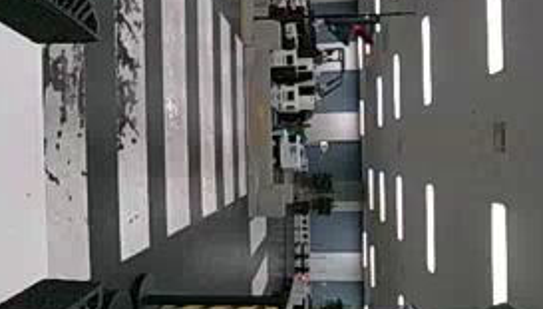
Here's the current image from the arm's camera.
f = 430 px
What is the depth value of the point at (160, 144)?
Around 3010 mm.
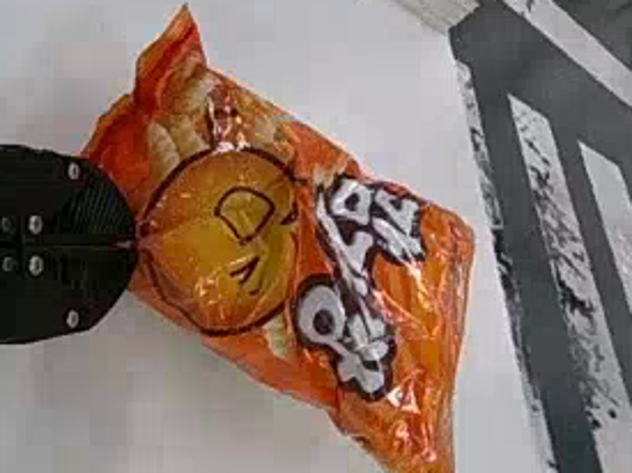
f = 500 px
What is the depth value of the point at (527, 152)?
Around 2520 mm.
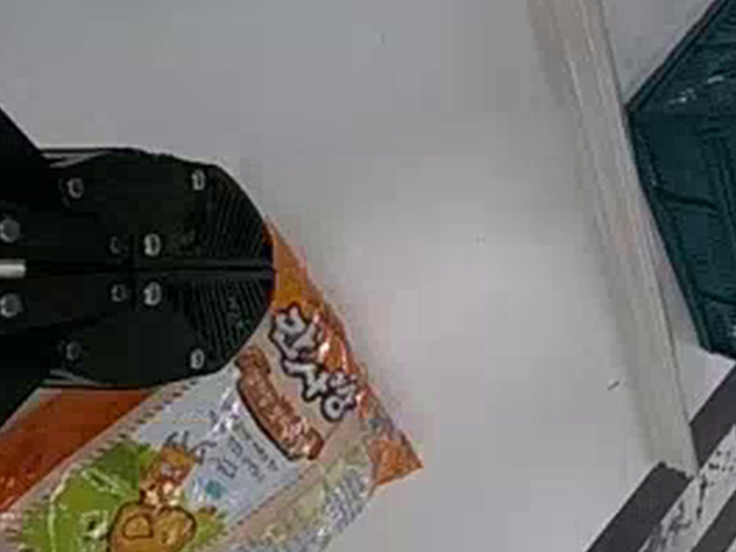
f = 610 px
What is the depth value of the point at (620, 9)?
Around 388 mm.
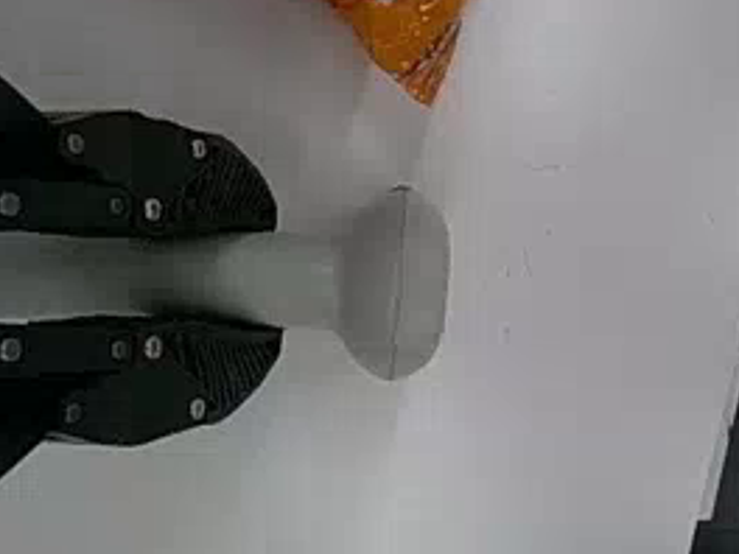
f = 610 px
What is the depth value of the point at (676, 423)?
Around 375 mm.
